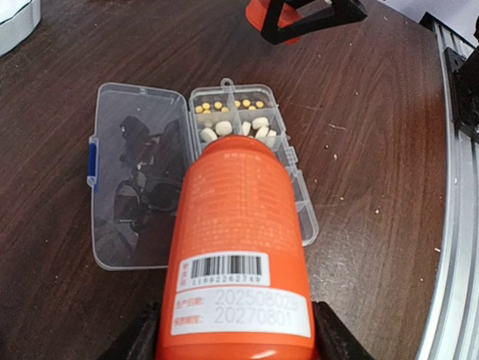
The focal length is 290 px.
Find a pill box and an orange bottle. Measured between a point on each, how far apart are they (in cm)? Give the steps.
Pill box: at (145, 141), depth: about 18.3 cm
Orange bottle: at (237, 306), depth: about 6.8 cm
Offset in the image plane: about 8.1 cm
Depth offset = 18.3 - 6.8 = 11.5 cm
Total distance = sqrt(offset in the image plane^2 + depth offset^2) = sqrt(8.1^2 + 11.5^2) = 14.1 cm
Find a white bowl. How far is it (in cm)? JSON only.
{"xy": [3, 15], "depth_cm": 26.0}
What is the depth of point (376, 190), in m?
0.21
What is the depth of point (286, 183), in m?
0.11
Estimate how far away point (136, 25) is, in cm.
27.3
